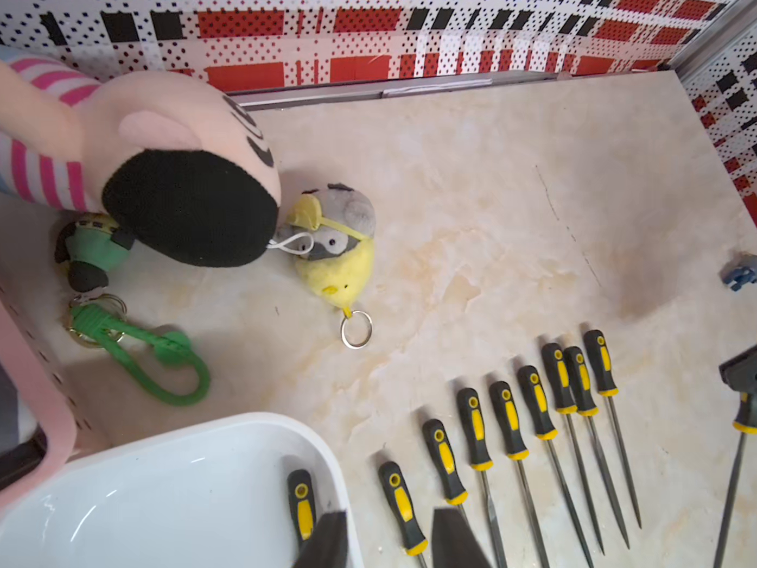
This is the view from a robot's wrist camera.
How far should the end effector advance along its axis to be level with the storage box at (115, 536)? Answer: Around 3.0 inches to go.
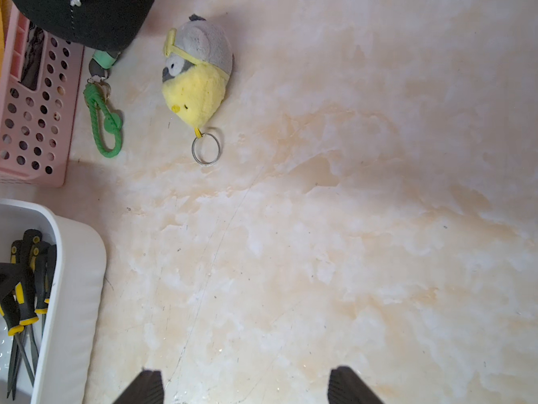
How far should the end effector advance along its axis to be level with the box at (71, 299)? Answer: Around 5.2 inches to go.
